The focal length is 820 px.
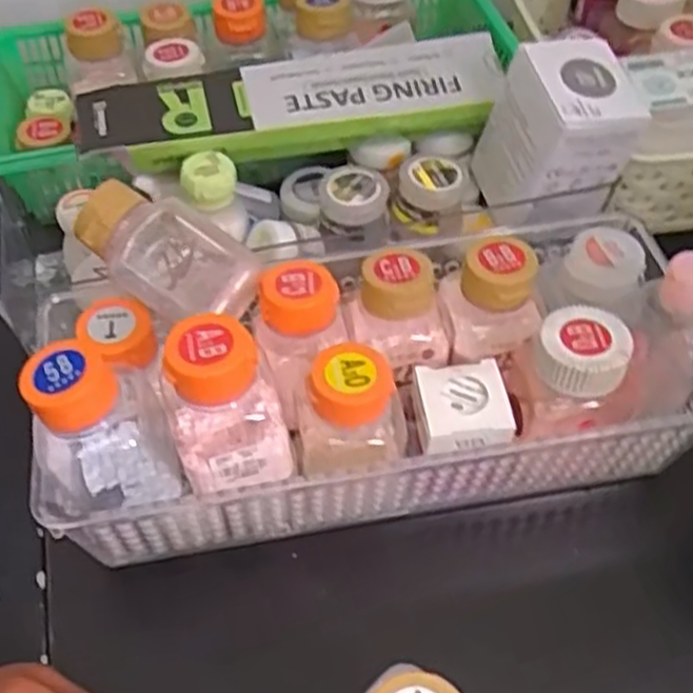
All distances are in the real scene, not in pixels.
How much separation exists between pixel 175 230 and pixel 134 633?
0.584 feet

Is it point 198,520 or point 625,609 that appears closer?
point 198,520

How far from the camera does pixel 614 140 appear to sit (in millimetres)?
368

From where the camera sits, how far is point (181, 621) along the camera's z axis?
0.357 meters

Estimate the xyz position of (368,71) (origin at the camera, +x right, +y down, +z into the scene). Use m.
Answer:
(0.010, -0.133, 0.406)

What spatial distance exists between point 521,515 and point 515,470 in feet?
0.132

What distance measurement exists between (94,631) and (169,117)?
23.3cm

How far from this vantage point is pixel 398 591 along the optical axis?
0.361 metres

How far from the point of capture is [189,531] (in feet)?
1.053

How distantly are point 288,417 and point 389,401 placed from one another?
60 millimetres

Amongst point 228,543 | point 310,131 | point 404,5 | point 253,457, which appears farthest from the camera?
point 404,5

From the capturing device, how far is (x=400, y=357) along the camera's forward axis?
34.4 cm

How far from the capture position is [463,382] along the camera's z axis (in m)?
0.333

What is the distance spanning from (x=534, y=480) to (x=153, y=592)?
0.553 feet

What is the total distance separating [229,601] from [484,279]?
0.177 meters

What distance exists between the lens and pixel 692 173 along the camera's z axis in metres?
0.423

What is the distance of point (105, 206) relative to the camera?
0.313m

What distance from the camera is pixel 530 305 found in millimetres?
351

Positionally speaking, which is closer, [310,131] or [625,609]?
[310,131]

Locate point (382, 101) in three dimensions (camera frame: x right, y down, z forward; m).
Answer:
(0.017, -0.117, 0.401)

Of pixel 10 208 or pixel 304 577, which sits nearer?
pixel 304 577

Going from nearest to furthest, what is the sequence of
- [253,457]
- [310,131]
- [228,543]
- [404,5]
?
[253,457] → [228,543] → [310,131] → [404,5]

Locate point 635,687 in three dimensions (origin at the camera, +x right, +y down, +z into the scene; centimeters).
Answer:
(17.6, 20.7, 49.9)
